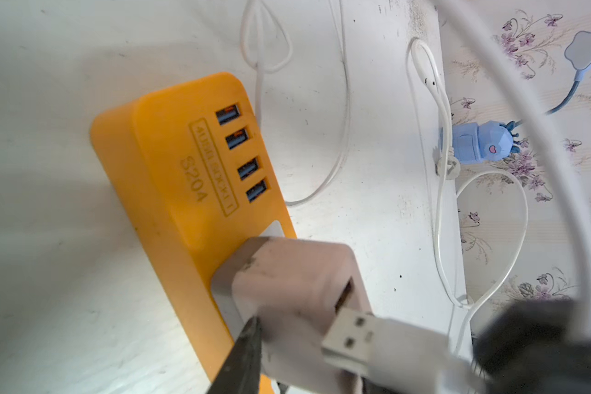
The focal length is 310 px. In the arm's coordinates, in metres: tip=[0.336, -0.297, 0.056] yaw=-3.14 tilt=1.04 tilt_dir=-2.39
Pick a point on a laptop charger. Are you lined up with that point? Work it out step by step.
Laptop charger: at (295, 290)
Where the gripper would land if lowered straight down: (198, 296)
Gap right in the picture ≈ -0.013 m (measured in the arm's xy plane; from this camera angle, the point appears right of the landing spot)
Gap up in the picture ≈ 0.014 m
Picture right, in the arm's axes = (cos(yaw), sin(yaw)) = (cos(-3.14), sin(-3.14)) = (-1.000, -0.002)
Picture up, in the arm's axes = (-sin(yaw), cos(yaw)) = (0.002, -1.000)
Move = gap right × picture right + gap up × picture up = -0.013 × (-1.000, -0.002) + 0.014 × (0.002, -1.000) = (0.013, -0.014) m
New position = tip + move = (0.336, -0.297) + (0.013, -0.014) = (0.349, -0.311) m
Length of the move = √(0.013² + (-0.014)²) = 0.019 m
Lined up (within 0.02 m)? 0.019 < 0.02, so yes
